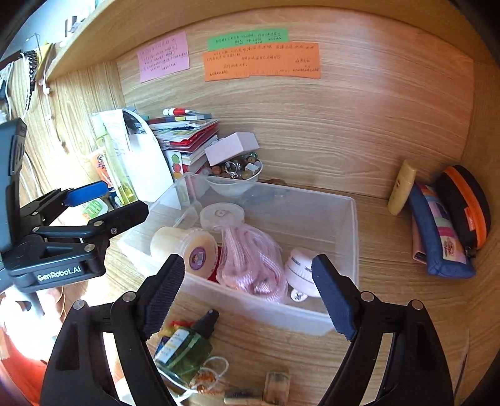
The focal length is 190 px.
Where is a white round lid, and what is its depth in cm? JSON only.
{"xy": [216, 216], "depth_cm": 27.1}
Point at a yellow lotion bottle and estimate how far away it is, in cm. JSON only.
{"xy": [405, 179], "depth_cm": 23.9}
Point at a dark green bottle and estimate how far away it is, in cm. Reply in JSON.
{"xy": [188, 349], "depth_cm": 13.3}
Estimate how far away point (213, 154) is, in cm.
32.0
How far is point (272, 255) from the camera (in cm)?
21.6
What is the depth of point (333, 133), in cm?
29.4
